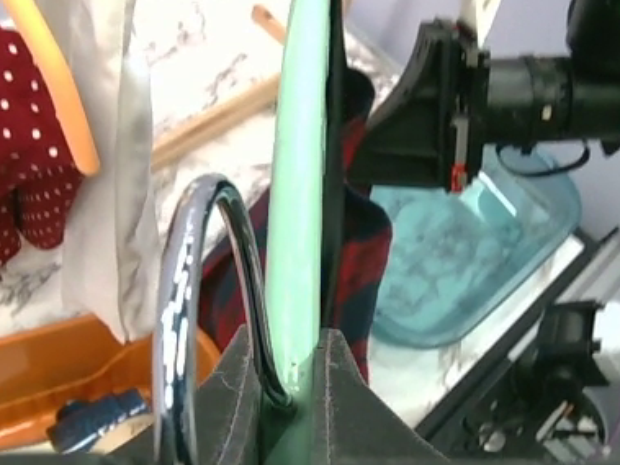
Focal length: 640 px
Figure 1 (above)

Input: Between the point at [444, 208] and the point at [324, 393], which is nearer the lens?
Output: the point at [324, 393]
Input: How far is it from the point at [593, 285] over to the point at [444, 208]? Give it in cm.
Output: about 22.3 cm
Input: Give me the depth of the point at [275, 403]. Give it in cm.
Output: about 9.7 cm
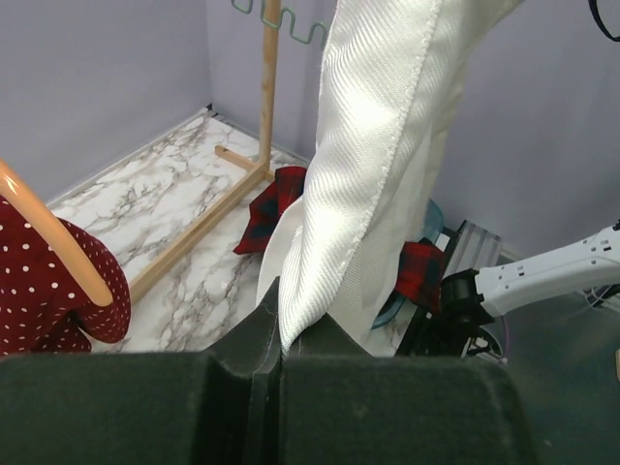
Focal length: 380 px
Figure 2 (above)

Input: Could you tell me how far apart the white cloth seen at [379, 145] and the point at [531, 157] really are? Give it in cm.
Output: about 74.1 cm
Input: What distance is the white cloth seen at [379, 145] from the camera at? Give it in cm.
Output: about 9.7 cm
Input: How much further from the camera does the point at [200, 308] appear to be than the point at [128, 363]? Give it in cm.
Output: about 62.1 cm
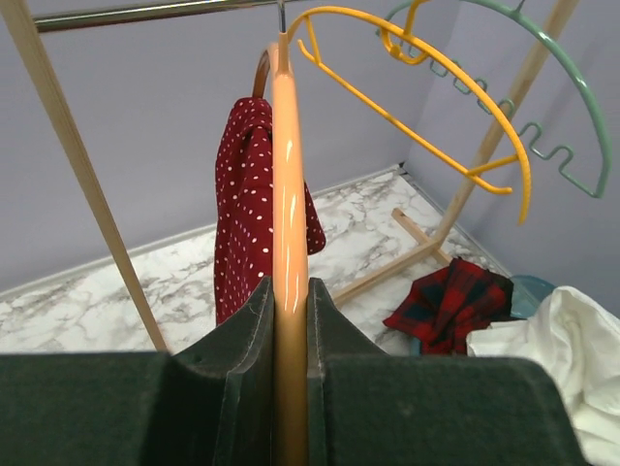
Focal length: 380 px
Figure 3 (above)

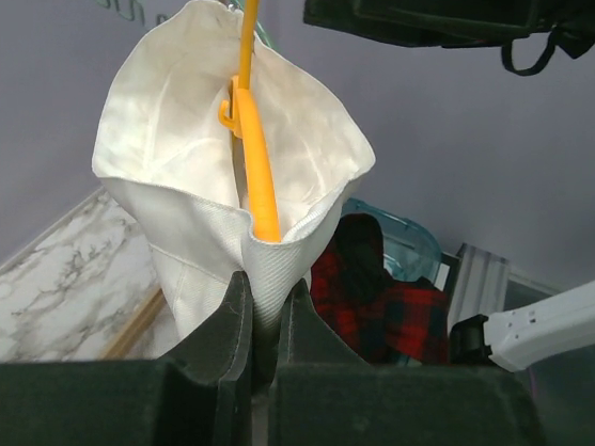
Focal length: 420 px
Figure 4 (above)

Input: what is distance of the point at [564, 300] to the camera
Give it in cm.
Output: about 47.3 cm
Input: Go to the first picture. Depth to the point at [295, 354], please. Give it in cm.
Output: about 12.0 cm
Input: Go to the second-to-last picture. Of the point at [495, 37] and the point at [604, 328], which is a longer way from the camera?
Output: the point at [495, 37]
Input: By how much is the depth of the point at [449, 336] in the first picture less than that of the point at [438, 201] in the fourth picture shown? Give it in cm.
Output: 14.8 cm
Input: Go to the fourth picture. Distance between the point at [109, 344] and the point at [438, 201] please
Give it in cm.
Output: about 63.1 cm
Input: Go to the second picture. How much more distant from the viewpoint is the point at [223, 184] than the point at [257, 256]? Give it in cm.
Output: about 11.5 cm
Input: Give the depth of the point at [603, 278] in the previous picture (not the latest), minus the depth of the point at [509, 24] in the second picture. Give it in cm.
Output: 12.3 cm
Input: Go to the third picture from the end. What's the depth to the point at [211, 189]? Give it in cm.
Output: about 84.2 cm
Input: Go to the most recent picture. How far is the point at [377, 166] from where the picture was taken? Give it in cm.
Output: about 81.8 cm
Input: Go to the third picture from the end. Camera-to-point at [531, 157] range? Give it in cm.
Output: about 71.0 cm
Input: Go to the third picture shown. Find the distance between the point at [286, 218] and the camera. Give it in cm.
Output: about 13.0 cm
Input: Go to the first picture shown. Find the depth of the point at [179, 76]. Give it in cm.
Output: about 86.9 cm
